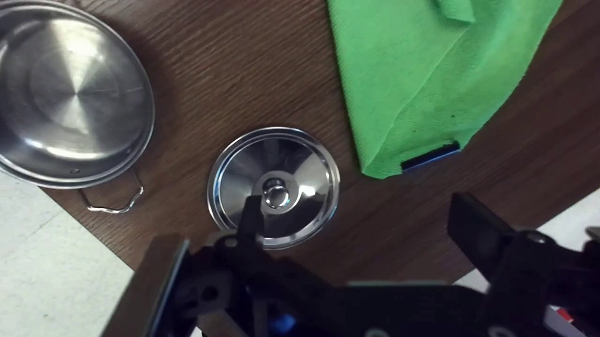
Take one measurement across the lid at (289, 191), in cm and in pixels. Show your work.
True span ~ 9.4 cm
Edge pixels: (217, 160), (334, 211)
Apparent span = sqrt((334 - 217)**2 + (211 - 160)**2) = 128 px
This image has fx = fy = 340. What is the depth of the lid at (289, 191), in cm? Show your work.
Distance from the camera = focal length * true span / apparent span = 340 * 9.4 / 128 = 25.0 cm
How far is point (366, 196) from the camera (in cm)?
26.9
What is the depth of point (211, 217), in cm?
25.5
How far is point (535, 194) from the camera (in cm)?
29.7
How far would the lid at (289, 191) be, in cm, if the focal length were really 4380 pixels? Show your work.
Distance from the camera = focal length * true span / apparent span = 4380 * 9.4 / 128 = 321.7 cm
